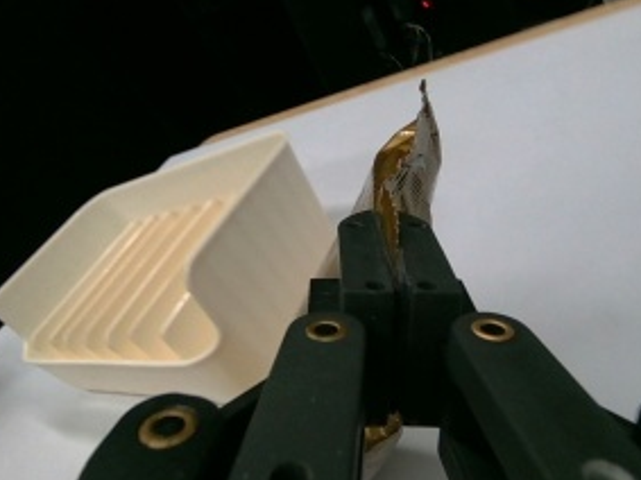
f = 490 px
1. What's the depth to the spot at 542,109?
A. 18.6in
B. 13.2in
B. 13.2in
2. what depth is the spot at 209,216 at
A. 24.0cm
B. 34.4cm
B. 34.4cm
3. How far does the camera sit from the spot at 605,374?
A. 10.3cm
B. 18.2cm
B. 18.2cm
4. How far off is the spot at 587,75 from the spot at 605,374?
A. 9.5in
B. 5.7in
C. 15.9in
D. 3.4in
A. 9.5in
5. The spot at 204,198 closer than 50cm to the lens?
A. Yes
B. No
A. Yes
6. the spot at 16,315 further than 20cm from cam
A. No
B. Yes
B. Yes
